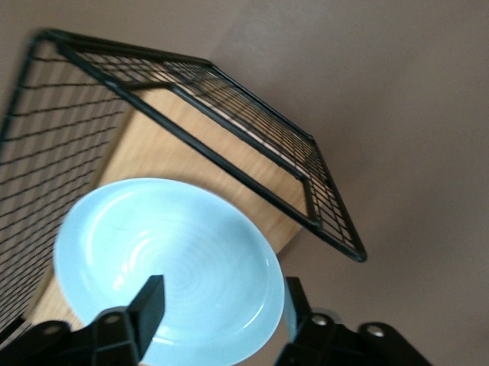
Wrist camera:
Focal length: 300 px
What left-right and up-down translation of the end effector aligns it with the plate @ x=140, y=228, leaving depth alone (centimeters)? A rough figure will do. Format: JSON Positive means right and up.
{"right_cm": -7, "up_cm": 2}

What's the remaining forward stroke to the plate @ x=140, y=228 (centimeters)? A rough figure will do. Format: JSON
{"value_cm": 6}

